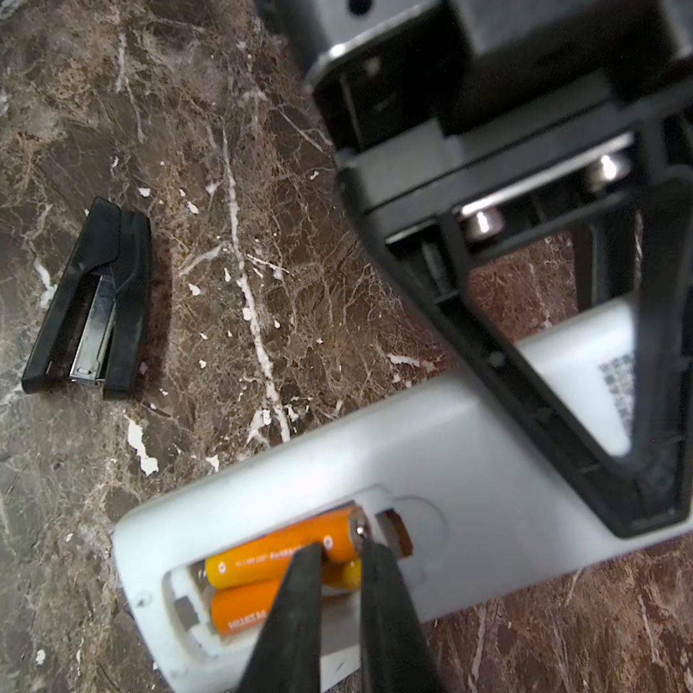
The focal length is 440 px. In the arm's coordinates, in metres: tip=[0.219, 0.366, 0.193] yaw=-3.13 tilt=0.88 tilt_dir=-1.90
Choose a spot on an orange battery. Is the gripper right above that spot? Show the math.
Orange battery: pixel (252, 562)
Spot straight below the gripper: (325, 568)
Error right in the picture ≈ -0.014 m
Error up in the picture ≈ 0.000 m
Picture right, in the arm's axes = (cos(yaw), sin(yaw)) = (cos(-3.13), sin(-3.13)) = (-1.000, -0.012)
Picture up, in the arm's axes = (-sin(yaw), cos(yaw)) = (0.012, -1.000)
Move = error right · picture right + error up · picture up = -0.014 · (-1.000, -0.012) + 0.000 · (0.012, -1.000) = (0.014, 0.000) m
New position = tip + move = (0.219, 0.366) + (0.014, 0.000) = (0.233, 0.366) m
Distance to move = √(0.014² + 0.000²) = 0.014 m
Lined up (within 0.02 m)? 0.014 < 0.02, so yes
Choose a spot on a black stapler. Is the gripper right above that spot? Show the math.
Black stapler: pixel (103, 284)
Spot straight below the gripper: (325, 568)
Error right in the picture ≈ -0.074 m
Error up in the picture ≈ 0.115 m
Picture right, in the arm's axes = (cos(yaw), sin(yaw)) = (cos(-3.13), sin(-3.13)) = (-1.000, -0.012)
Picture up, in the arm's axes = (-sin(yaw), cos(yaw)) = (0.012, -1.000)
Move = error right · picture right + error up · picture up = -0.074 · (-1.000, -0.012) + 0.115 · (0.012, -1.000) = (0.075, -0.114) m
New position = tip + move = (0.219, 0.366) + (0.075, -0.114) = (0.294, 0.252) m
Distance to move = √(0.075² + (-0.114)²) = 0.136 m
Lined up (within 0.02 m)? 0.136 ≥ 0.02, so no
